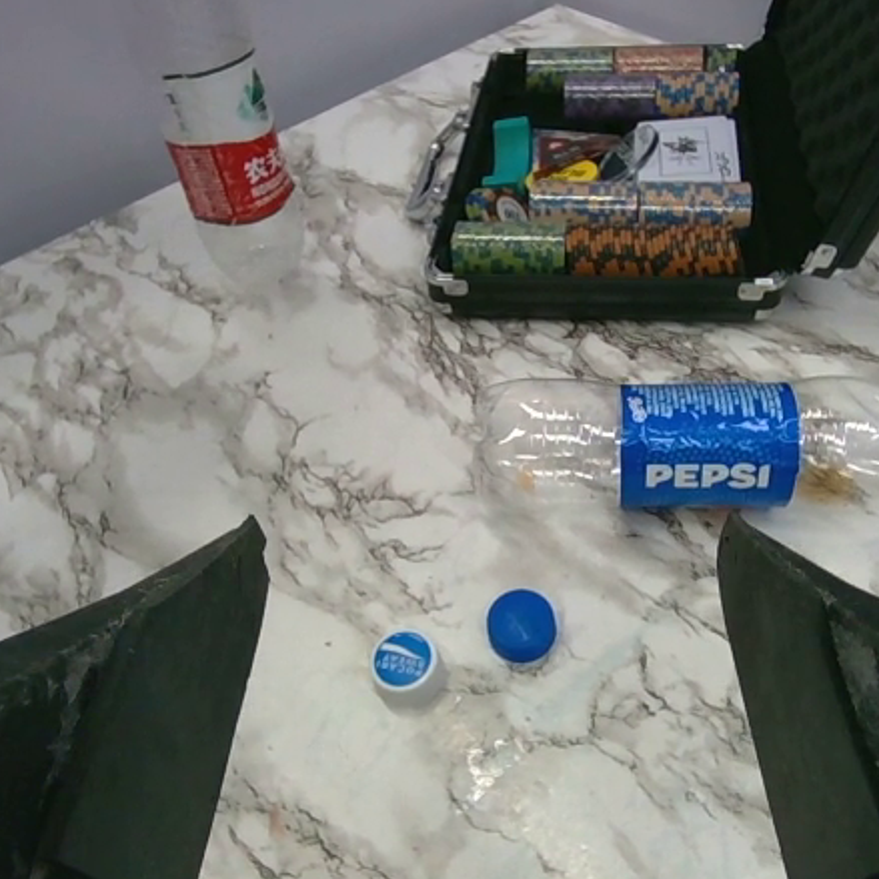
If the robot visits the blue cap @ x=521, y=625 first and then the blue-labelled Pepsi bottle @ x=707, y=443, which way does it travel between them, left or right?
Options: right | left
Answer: right
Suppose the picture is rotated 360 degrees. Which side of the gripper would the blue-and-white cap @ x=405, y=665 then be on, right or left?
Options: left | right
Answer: left
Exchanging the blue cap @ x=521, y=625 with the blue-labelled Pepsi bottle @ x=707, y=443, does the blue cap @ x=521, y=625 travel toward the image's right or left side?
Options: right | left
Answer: right
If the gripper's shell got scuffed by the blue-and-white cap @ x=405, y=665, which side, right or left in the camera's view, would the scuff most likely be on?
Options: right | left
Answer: left
